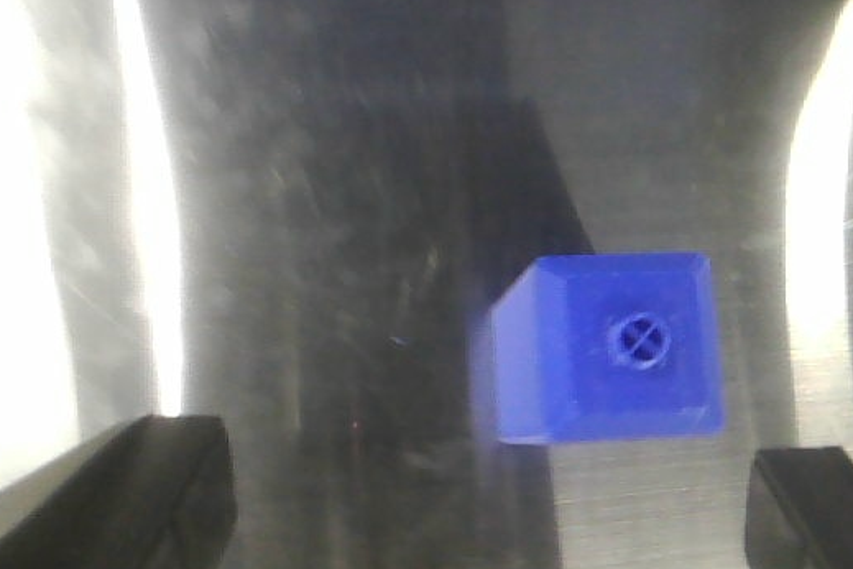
gripper aperture needed for the plain blue plastic block at (605,337), in centimeters? -> 4.5 cm.
